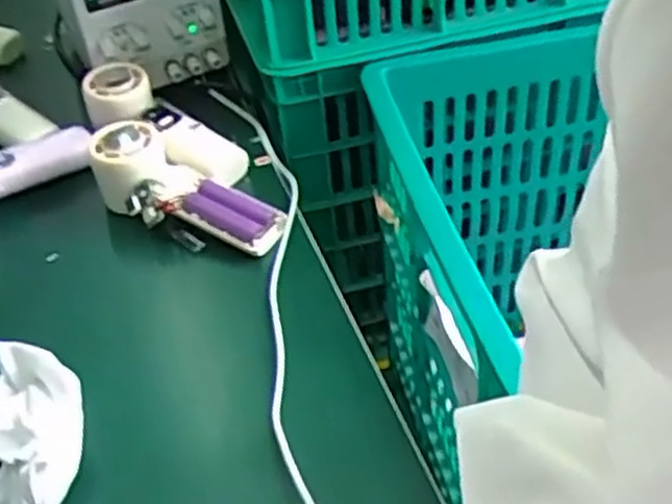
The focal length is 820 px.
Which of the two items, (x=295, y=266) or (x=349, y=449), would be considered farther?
(x=295, y=266)

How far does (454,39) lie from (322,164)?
16.3 centimetres

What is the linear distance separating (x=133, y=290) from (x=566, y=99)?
0.409 meters

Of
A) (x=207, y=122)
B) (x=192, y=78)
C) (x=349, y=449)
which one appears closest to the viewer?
(x=349, y=449)

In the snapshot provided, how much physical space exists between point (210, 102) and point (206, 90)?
2.5cm

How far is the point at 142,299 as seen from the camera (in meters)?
0.622

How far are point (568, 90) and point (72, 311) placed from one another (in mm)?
459

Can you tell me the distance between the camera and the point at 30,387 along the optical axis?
0.502 meters

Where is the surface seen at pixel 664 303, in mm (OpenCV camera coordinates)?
(62, 10, 157)

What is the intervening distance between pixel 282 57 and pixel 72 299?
0.845ft

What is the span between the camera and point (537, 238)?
2.780ft

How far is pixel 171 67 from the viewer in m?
0.764

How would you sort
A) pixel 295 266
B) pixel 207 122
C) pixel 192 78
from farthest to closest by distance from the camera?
pixel 192 78
pixel 207 122
pixel 295 266

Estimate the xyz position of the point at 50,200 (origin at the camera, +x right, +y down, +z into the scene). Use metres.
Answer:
(-0.234, -0.042, 0.666)

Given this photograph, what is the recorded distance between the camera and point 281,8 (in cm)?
65.4

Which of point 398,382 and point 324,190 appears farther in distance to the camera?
point 398,382

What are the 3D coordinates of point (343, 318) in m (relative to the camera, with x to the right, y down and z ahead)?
(0.005, 0.045, 0.564)

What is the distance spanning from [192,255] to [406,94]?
0.759 ft

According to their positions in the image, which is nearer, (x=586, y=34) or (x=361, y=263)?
(x=586, y=34)

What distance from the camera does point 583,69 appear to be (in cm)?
71.5

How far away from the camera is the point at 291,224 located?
622mm

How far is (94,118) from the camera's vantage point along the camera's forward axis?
0.696 meters

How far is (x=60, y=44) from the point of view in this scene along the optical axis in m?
0.901
